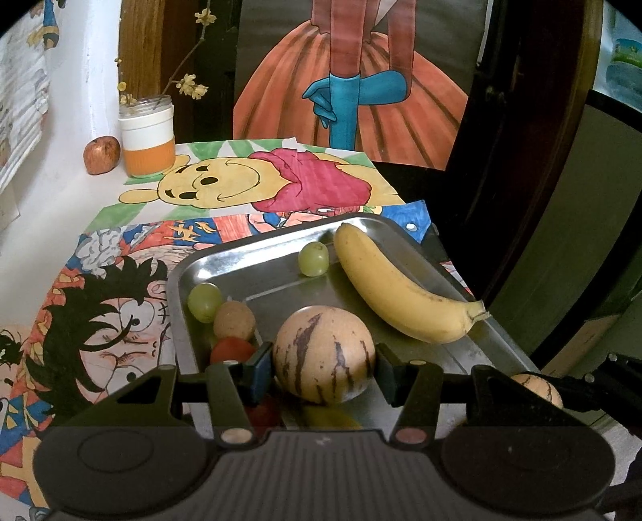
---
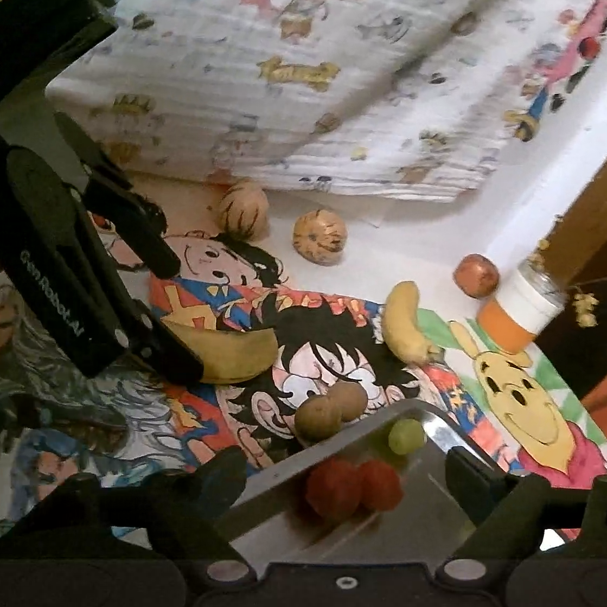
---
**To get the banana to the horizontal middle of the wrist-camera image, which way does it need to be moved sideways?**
Left.

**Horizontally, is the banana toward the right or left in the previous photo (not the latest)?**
Right.

